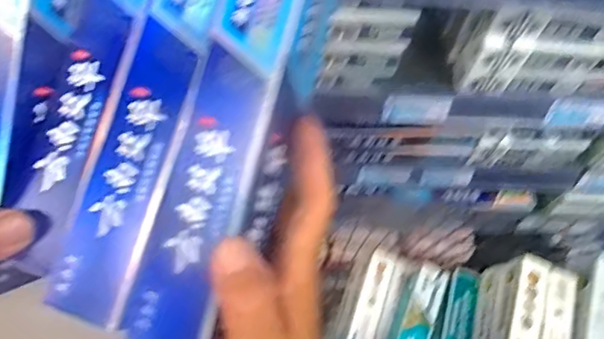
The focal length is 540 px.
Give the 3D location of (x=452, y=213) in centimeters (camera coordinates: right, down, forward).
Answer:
(30.5, 8.6, 109.3)

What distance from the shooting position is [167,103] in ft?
0.896

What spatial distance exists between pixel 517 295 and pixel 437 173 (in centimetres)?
21.8

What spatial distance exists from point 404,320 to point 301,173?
61.6cm

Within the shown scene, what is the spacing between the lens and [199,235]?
26.3cm

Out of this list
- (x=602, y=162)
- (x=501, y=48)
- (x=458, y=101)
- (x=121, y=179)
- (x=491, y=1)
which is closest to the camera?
(x=121, y=179)

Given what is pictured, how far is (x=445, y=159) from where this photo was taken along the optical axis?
843mm

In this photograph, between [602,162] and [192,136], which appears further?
[602,162]

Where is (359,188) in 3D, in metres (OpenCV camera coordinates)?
(0.097, 0.030, 0.913)

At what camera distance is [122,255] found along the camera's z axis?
0.268m

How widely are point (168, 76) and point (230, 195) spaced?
7.1 cm

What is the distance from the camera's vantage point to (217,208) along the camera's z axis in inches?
10.30

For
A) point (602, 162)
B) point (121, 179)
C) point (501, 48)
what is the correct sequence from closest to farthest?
point (121, 179), point (501, 48), point (602, 162)

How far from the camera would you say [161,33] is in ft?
0.918

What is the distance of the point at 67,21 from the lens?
0.287 meters

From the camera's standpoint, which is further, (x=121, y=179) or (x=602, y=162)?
(x=602, y=162)

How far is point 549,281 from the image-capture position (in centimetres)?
79.4

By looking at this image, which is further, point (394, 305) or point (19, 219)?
point (394, 305)

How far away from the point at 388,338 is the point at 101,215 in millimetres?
675

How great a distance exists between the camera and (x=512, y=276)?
0.796 metres

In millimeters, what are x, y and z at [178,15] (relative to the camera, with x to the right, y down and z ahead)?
(-66, -83, 281)

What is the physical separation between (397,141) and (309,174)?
0.524m

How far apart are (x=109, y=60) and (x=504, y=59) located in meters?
0.453
